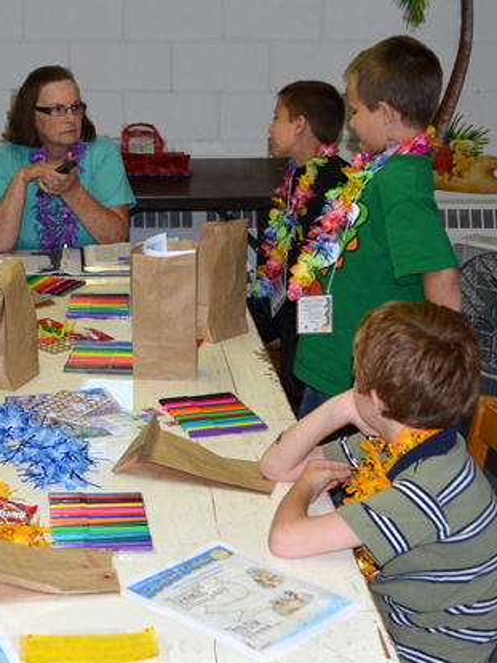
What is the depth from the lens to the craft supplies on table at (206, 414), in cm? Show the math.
Edges: (159, 401), (266, 428)
Real size across the line of sight ≈ 23.8 cm
Size in the image = √((266 − 159)² + (428 − 401)²) = 110 px
Focal length ≈ 1110 px
Depth = focal length × real size / size in the image = 1110 × 23.8 / 110 = 240.2 cm
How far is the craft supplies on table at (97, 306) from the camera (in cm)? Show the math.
Edges: (67, 306), (129, 306)
Real size across the line of sight ≈ 17.7 cm
Size in the image = 129 − 67 = 62 px
Depth = focal length × real size / size in the image = 1110 × 17.7 / 62 = 316.9 cm
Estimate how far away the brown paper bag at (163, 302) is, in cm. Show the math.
Edges: (169, 243), (170, 380)
Real size across the line of sight ≈ 31.2 cm
Size in the image = √((170 − 169)² + (380 − 243)²) = 137 px
Depth = focal length × real size / size in the image = 1110 × 31.2 / 137 = 252.8 cm
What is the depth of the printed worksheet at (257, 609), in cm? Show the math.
Edges: (124, 589), (361, 607)
Real size across the line of sight ≈ 35.6 cm
Size in the image = √((361 − 124)² + (607 − 589)²) = 238 px
Depth = focal length × real size / size in the image = 1110 × 35.6 / 238 = 166.0 cm
